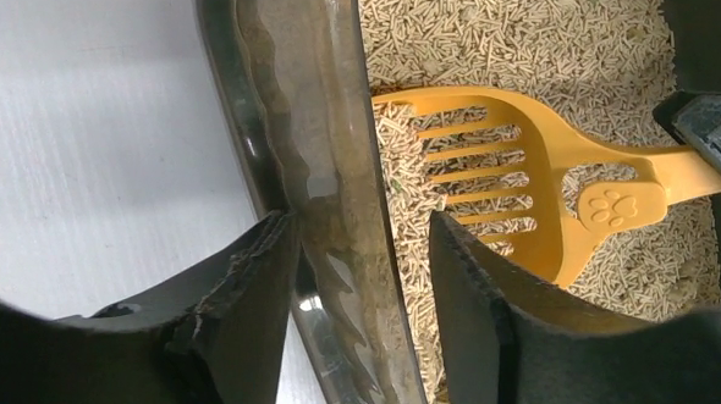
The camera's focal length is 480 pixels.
Operator: How far into the scene is the yellow slotted scoop, counting from the camera?
Options: 229 mm | 110 mm | 159 mm | 76 mm
Robot: 159 mm
Operator: How far does the yellow slotted scoop sit to either side of the jaws?
Options: right by 104 mm | left by 104 mm
Robot: right by 104 mm
